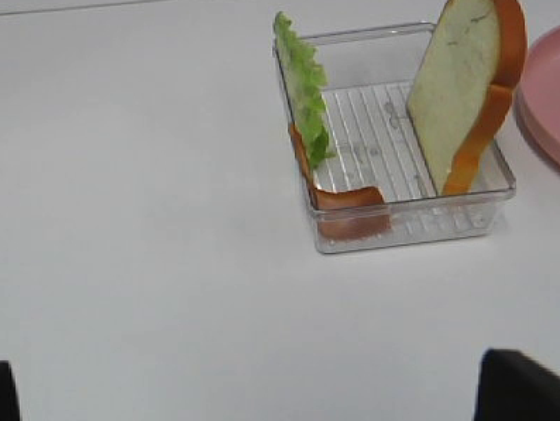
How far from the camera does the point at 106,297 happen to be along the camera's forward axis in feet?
1.502

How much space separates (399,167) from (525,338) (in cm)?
16.0

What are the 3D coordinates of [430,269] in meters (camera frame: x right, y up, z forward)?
(0.101, -0.039, 0.472)

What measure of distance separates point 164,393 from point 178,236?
0.396 ft

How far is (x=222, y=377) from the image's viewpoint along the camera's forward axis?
0.418 m

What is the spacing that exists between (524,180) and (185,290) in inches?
10.29

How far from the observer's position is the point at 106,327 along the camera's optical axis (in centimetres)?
44.2

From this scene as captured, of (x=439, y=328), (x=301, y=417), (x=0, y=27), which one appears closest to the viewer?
(x=301, y=417)

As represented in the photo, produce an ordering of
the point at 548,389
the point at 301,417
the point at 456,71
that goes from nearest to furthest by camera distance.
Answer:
the point at 548,389
the point at 301,417
the point at 456,71

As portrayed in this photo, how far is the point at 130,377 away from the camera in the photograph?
419mm

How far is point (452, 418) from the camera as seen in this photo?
0.402 m

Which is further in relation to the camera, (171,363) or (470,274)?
(470,274)

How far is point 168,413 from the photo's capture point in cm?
40.4

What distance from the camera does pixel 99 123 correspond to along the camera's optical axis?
572 millimetres

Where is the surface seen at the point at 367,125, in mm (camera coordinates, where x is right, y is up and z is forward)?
(70, 69, 567)

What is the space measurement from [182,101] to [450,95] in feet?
0.735

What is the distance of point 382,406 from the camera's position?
40.7 centimetres

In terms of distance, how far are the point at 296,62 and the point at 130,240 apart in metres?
0.171

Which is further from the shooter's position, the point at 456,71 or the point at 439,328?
the point at 456,71

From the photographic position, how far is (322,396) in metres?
0.410

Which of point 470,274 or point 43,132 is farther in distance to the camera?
point 43,132

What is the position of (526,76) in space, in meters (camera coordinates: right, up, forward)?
(0.197, 0.107, 0.575)

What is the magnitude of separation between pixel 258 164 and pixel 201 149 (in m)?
0.050
